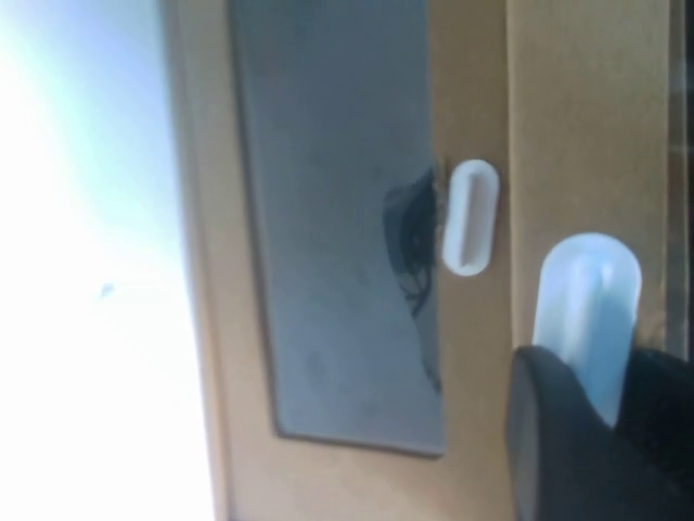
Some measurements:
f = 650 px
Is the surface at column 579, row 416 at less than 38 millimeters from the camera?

No.

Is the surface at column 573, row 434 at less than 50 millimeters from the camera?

No.

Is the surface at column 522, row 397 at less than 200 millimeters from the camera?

Yes.

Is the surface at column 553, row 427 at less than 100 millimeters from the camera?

Yes.

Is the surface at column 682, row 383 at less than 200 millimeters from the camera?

Yes.

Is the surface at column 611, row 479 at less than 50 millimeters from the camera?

No.

